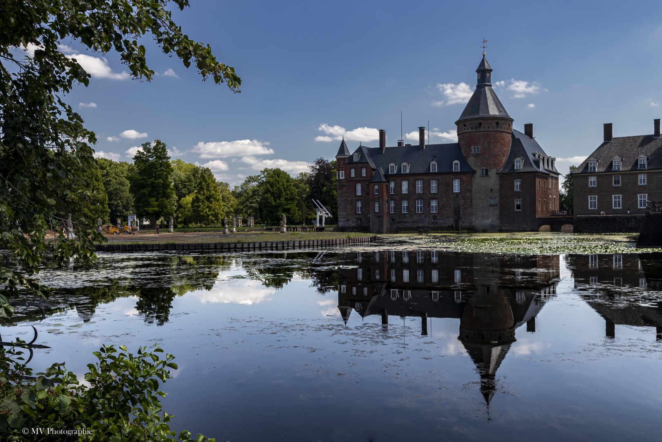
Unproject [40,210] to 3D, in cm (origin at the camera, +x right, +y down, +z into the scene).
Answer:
(-230, -8, 384)

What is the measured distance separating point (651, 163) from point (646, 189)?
2.91 meters

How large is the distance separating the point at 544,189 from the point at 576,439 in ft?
213

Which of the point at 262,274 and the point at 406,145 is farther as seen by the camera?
the point at 406,145

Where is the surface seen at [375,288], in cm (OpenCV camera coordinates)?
(133, 201, 1448)

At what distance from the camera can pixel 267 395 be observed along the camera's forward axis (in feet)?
19.8

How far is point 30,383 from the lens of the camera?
3.52 meters

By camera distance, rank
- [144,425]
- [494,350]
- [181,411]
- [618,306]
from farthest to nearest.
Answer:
1. [618,306]
2. [494,350]
3. [181,411]
4. [144,425]

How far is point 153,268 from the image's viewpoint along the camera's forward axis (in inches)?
845

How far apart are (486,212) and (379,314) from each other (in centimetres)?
5616

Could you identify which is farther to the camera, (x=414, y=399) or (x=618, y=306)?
(x=618, y=306)

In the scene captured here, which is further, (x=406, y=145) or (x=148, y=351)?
(x=406, y=145)

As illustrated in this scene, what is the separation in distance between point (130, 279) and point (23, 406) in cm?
1535

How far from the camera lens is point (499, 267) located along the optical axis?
19266 mm

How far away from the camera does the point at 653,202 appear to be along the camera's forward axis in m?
32.4

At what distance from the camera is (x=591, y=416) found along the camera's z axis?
17.4 feet

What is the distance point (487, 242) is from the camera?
125 feet

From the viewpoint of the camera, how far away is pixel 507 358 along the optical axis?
7.39 metres

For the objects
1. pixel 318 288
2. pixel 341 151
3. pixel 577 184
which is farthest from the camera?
pixel 341 151

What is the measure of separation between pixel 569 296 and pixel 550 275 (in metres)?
4.40

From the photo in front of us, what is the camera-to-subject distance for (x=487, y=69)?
63438 mm

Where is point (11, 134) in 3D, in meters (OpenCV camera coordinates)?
(-2.42, -0.66, 3.67)

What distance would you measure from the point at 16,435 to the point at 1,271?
105 cm
